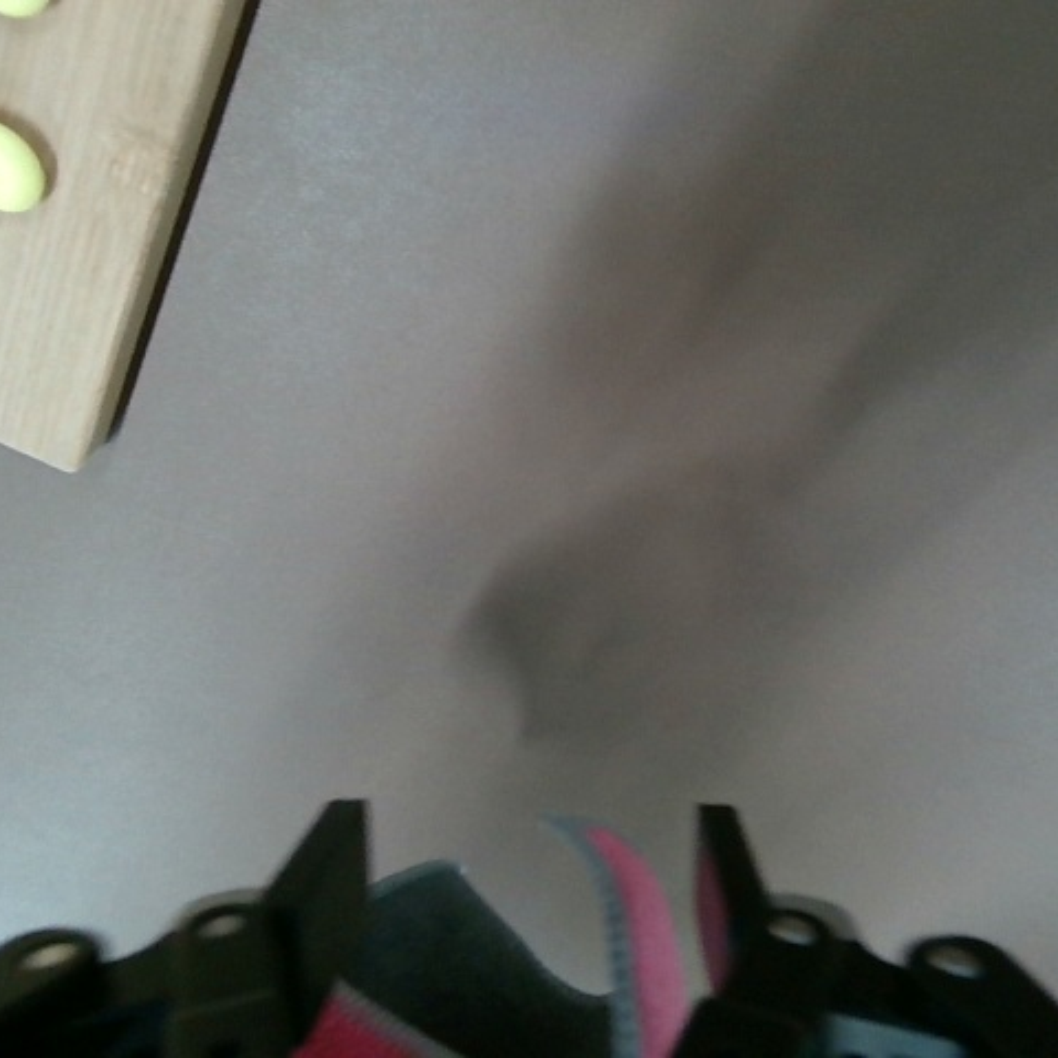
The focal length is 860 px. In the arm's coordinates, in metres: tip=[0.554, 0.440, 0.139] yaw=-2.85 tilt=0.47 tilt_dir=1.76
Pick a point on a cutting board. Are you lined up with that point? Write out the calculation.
Cutting board: at (16, 314)
Going straight down, the gripper lands at: (573, 478)
Offset right in the picture ~ -0.155 m
Offset up in the picture ~ 0.062 m
Picture right, in the arm's axes = (cos(yaw), sin(yaw)) = (cos(-2.85), sin(-2.85)) = (-0.958, -0.287)
Picture up, in the arm's axes = (-sin(yaw), cos(yaw)) = (0.287, -0.958)
Move = offset right * picture right + offset up * picture up = -0.155 * (-0.958, -0.287) + 0.062 * (0.287, -0.958) = (0.166, -0.015) m
Target = tip + move = (0.554, 0.440) + (0.166, -0.015) = (0.720, 0.425) m
Length of the move = sqrt(0.166**2 + (-0.015)**2) = 0.167 m
Lined up (within 0.02 m)? 0.167 >= 0.02, so no
